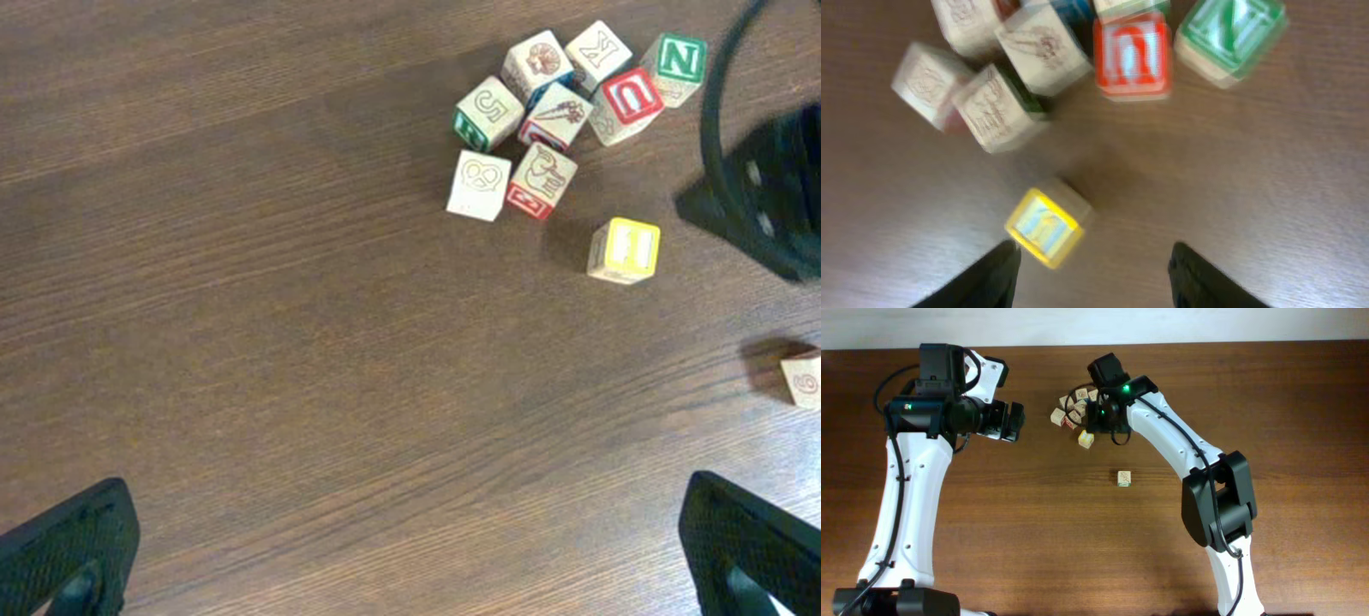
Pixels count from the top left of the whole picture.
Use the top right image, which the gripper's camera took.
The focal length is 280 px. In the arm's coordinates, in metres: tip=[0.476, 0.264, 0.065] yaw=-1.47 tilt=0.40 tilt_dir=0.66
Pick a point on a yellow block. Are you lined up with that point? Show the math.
Yellow block: at (1045, 227)
Spot straight below the gripper: (1119, 201)
Error right in the image ≈ -0.033 m
Error up in the image ≈ -0.007 m
Image right, in the arm's axes = (cos(yaw), sin(yaw)) = (cos(-1.47), sin(-1.47)) = (0.101, -0.995)
Image up, in the arm's axes = (-sin(yaw), cos(yaw)) = (0.995, 0.101)
Move = error right × image right + error up × image up = -0.033 × (0.101, -0.995) + (-0.007) × (0.995, 0.101) = (-0.010, 0.032) m
New position = tip + move = (0.476, 0.264) + (-0.010, 0.032) = (0.466, 0.296) m
Length of the move = √((-0.010)² + 0.032²) = 0.034 m
Lined up (within 0.02 m)? 0.034 ≥ 0.02, so no
